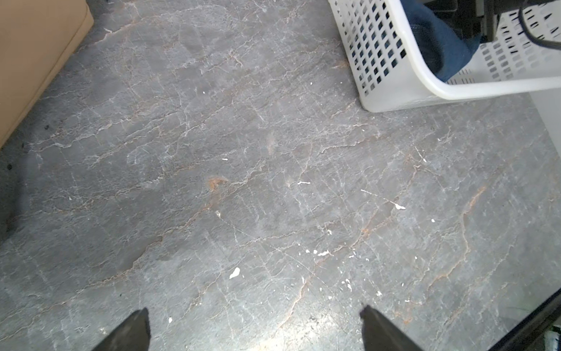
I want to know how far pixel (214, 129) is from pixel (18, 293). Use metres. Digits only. 0.196
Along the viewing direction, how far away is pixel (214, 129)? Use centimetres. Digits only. 24.6
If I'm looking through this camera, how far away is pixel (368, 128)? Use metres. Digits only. 0.332
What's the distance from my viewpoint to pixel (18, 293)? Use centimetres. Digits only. 15.6
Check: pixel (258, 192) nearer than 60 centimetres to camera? Yes.
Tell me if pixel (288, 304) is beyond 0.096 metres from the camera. Yes.
